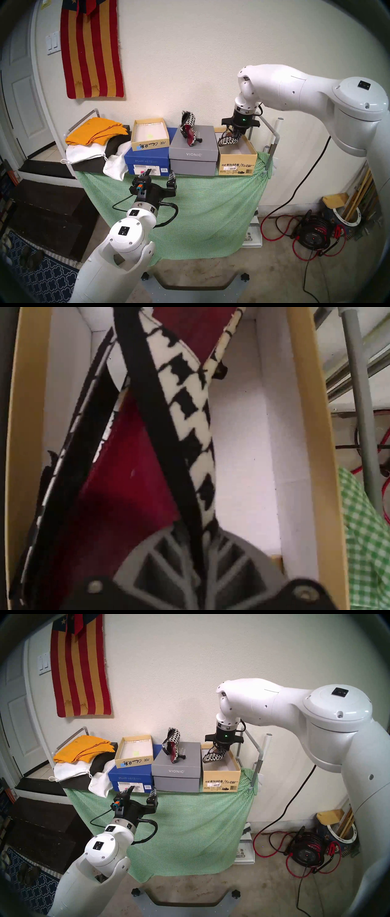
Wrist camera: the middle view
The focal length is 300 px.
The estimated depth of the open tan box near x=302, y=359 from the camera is 0.146m.
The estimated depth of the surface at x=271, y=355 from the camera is 0.199m.
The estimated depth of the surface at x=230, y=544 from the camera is 0.101m.
